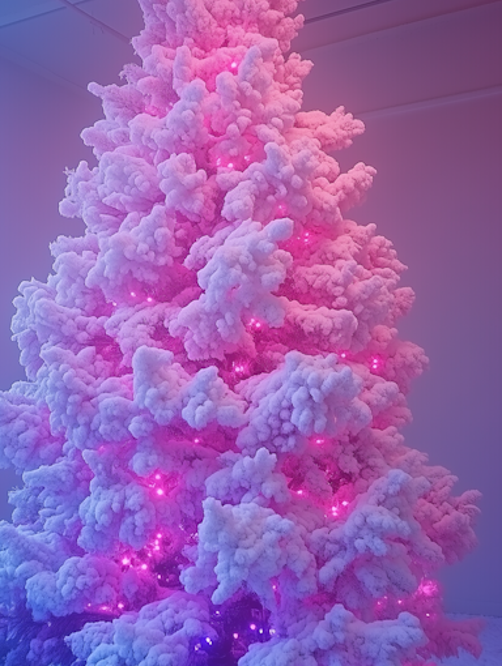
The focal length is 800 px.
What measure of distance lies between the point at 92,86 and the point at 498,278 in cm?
358

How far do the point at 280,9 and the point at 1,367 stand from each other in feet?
10.6

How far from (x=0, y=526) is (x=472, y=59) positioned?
4.24m

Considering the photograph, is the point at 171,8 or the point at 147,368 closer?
the point at 147,368

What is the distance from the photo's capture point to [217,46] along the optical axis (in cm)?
303

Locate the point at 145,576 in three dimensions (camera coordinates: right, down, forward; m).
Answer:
(-0.38, 0.88, 2.84)

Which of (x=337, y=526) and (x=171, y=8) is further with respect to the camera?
(x=171, y=8)

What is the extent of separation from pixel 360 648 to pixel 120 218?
172 centimetres

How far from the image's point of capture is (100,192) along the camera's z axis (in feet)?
9.71

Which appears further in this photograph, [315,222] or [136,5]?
[136,5]

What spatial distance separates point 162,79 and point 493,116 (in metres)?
3.48

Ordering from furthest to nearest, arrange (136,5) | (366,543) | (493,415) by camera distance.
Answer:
(493,415), (136,5), (366,543)

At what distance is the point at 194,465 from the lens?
2674mm

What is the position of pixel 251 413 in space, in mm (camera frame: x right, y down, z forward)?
(1, 258, 2560)

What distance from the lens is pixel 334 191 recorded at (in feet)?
9.64

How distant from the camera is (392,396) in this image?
276cm

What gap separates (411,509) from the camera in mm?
2480

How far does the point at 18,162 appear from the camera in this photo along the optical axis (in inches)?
220

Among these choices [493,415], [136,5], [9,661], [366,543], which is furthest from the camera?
[493,415]

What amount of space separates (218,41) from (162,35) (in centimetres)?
24

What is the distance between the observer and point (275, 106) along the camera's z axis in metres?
2.89

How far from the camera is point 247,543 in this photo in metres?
2.30

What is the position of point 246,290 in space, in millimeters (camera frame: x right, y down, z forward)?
(-16, -134, 2539)
